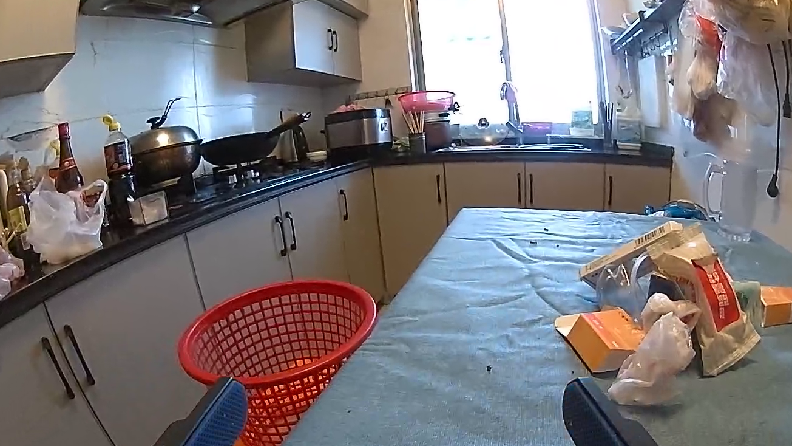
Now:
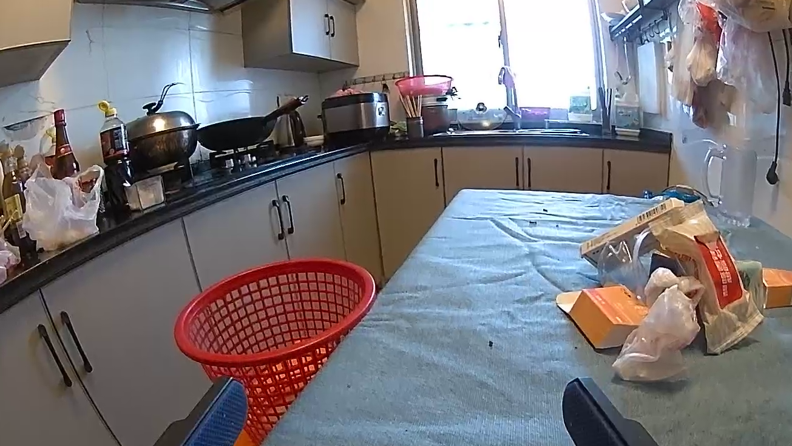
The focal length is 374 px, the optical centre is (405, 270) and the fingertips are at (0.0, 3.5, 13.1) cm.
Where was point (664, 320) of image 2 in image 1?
[659, 347]
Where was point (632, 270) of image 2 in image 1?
[629, 293]
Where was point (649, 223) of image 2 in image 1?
[647, 246]
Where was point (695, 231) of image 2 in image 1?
[692, 255]
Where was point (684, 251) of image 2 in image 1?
[681, 274]
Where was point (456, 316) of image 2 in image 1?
[455, 341]
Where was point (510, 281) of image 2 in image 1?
[510, 303]
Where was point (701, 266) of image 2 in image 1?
[698, 289]
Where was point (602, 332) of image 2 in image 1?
[599, 356]
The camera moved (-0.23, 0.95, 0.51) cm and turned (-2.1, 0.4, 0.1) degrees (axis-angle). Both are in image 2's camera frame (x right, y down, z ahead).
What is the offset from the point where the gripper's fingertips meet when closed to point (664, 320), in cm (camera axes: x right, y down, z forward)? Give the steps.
In image 1: (659, 347)
Lens distortion: too large to triangulate
Depth ~ 18.6 cm
Right of the camera ~ 15.8 cm
Down from the camera ~ 3.0 cm
From the fingertips = (right, down, depth) - fingertips = (15.8, 3.0, 18.6) - (0.0, 3.5, 13.1) = (15.8, -0.5, 5.5) cm
Between the fingers? no
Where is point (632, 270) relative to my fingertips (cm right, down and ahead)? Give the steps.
In image 1: (629, 293)
Lens distortion: too large to triangulate
Depth ~ 27.8 cm
Right of the camera ~ 19.4 cm
Down from the camera ~ -0.1 cm
From the fingertips = (right, down, depth) - fingertips = (19.4, -0.1, 27.8) - (0.0, 3.5, 13.1) = (19.4, -3.6, 14.7) cm
Between the fingers? no
